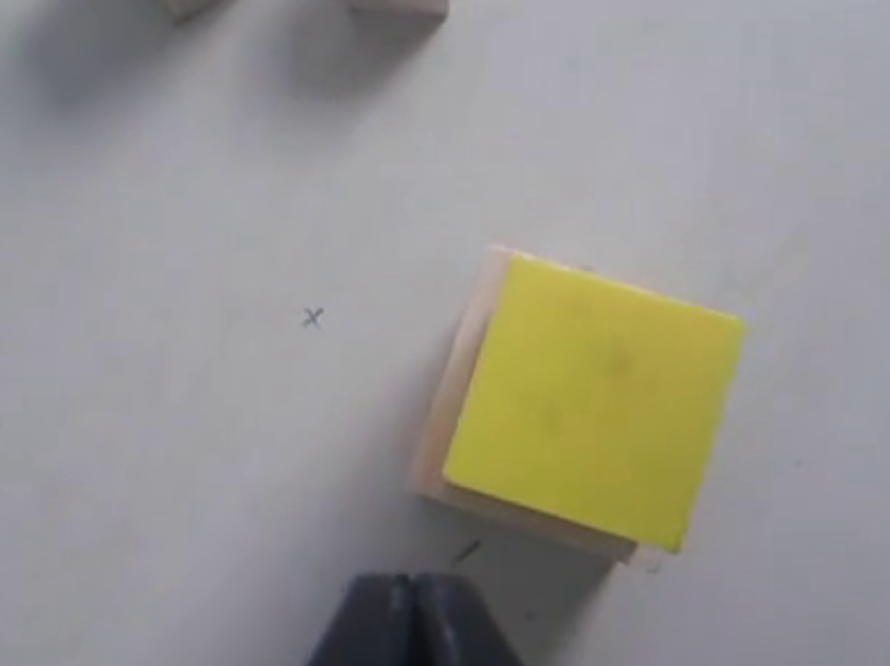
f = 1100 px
[INFO] width of the yellow cube seen at 586,425 (centimetres): 5.9
[INFO] the yellow cube seen at 586,425 camera distance (centimetres): 26.6
